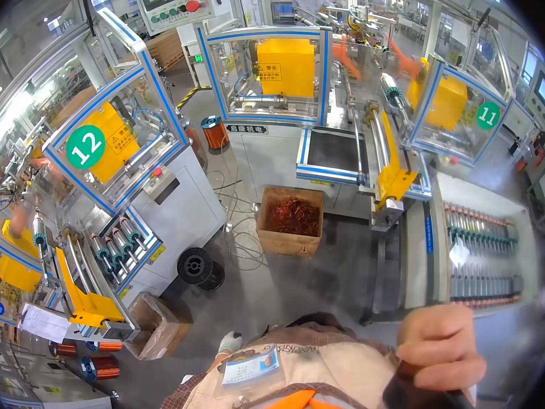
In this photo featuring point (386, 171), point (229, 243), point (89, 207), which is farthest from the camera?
point (229, 243)

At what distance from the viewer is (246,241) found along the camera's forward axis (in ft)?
5.060

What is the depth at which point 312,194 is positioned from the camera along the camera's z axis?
1293 mm

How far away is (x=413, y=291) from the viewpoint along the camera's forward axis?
711 mm

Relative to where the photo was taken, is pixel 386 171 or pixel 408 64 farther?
pixel 408 64

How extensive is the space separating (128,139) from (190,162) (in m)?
0.365

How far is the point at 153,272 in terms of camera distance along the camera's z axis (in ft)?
3.405

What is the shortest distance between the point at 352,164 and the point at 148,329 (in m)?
1.566

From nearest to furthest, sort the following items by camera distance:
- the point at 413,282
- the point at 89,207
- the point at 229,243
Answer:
the point at 413,282, the point at 89,207, the point at 229,243

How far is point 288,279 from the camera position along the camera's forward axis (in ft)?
4.361

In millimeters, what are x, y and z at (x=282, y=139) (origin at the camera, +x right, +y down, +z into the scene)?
(48, -303, 954)

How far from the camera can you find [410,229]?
0.919 m

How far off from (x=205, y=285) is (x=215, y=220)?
467 millimetres

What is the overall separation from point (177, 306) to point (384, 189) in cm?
146.9

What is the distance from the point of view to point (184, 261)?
117.1cm

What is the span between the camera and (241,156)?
1.166 metres

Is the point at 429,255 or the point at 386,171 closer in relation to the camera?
the point at 386,171

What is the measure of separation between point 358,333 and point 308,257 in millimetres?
670

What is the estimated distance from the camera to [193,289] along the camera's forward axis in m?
1.338

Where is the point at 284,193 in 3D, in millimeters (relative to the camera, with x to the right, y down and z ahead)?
(74, -67, 1309)

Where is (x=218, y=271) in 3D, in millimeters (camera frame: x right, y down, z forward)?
(-381, 481, 1412)

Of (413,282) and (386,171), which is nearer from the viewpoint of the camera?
(386,171)

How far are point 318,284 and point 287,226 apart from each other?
1.524 ft
